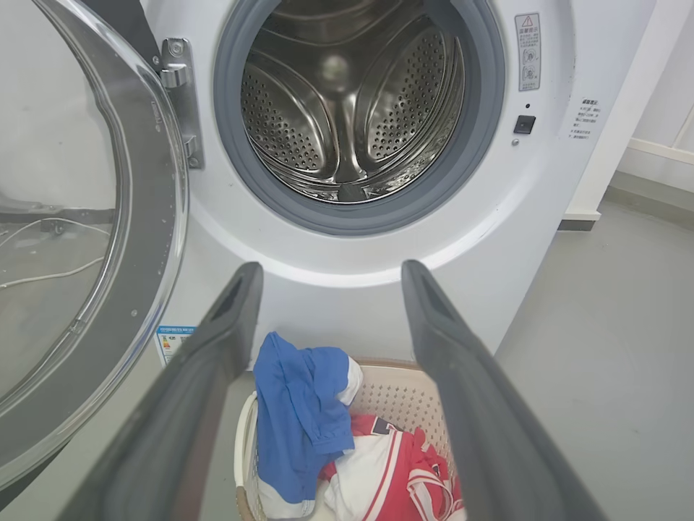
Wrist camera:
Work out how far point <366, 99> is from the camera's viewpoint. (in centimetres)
78.6 cm.
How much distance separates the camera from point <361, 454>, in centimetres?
49.2 cm.
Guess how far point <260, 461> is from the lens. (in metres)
0.463 m.
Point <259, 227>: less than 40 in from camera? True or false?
True.
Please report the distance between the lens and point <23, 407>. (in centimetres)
25.2 cm.
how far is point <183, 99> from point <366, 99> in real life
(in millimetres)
489 mm.
